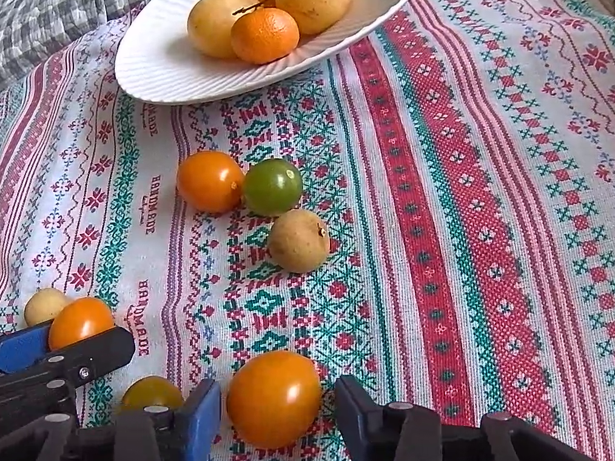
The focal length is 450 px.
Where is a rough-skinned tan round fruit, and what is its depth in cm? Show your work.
Position in the image: (297, 243)
Opposite edges: (276, 219), (321, 263)
Size in pixels = sqrt((321 - 276)**2 + (263 - 219)**2) = 63 px
Real size ~ 2.5 cm
Distance from the camera = focal length * real size / size in pixels = 450 * 2.5 / 63 = 17.9 cm
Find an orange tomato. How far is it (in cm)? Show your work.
Position in the image: (273, 398)
Opposite edges: (259, 355), (289, 444)
Size in pixels = sqrt((289 - 259)**2 + (444 - 355)**2) = 94 px
Real size ~ 3.3 cm
Distance from the camera = focal length * real size / size in pixels = 450 * 3.3 / 94 = 15.8 cm
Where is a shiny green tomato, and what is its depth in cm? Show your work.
Position in the image: (273, 183)
Opposite edges: (244, 187), (302, 187)
Size in pixels = 302 - 244 = 58 px
Real size ~ 2.6 cm
Distance from the camera = focal length * real size / size in pixels = 450 * 2.6 / 58 = 20.2 cm
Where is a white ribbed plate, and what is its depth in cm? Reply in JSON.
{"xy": [159, 68], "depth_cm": 26.2}
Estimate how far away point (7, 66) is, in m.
0.405
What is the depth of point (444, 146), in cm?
18.8
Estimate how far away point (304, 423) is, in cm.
14.8
